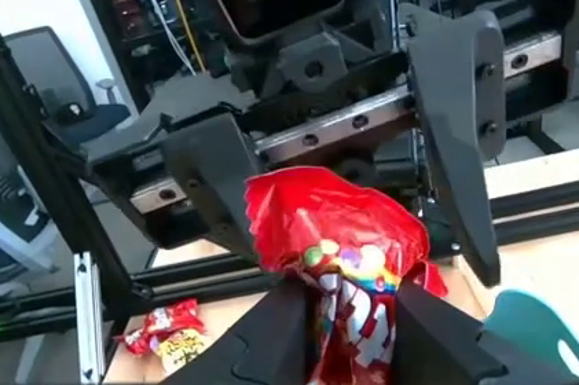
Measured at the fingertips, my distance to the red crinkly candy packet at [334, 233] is 0.017 m.
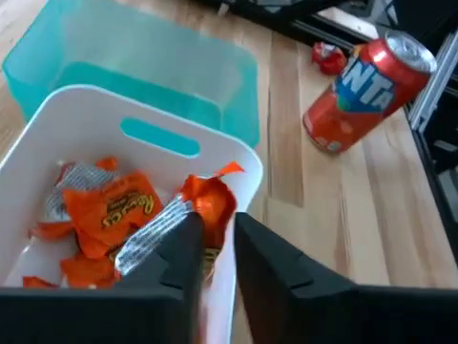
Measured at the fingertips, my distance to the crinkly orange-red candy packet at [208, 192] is 0.014 m.
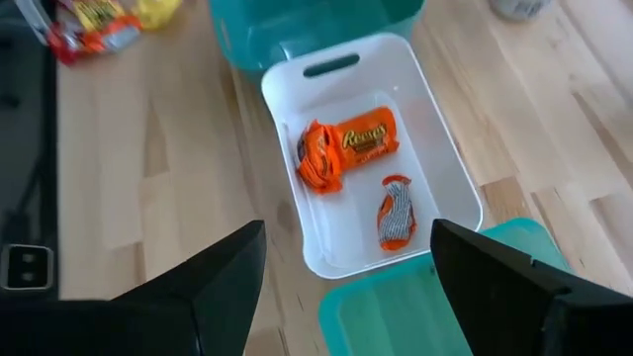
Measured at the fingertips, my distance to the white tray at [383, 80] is 0.266 m.
